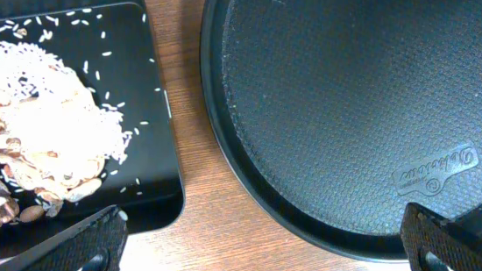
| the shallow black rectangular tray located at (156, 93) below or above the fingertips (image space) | above |
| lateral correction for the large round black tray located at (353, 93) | right |
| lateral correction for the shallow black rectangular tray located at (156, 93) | left |
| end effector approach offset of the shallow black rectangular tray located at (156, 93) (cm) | 15.4 |
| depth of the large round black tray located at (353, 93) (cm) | 25.4 |
